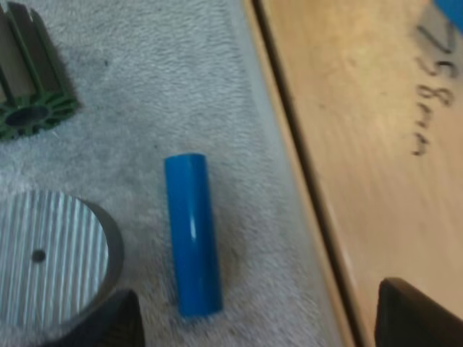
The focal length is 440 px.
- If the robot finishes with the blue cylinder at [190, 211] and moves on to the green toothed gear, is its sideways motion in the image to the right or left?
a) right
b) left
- b
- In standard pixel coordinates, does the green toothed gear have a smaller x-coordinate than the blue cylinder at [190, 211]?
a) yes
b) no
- a
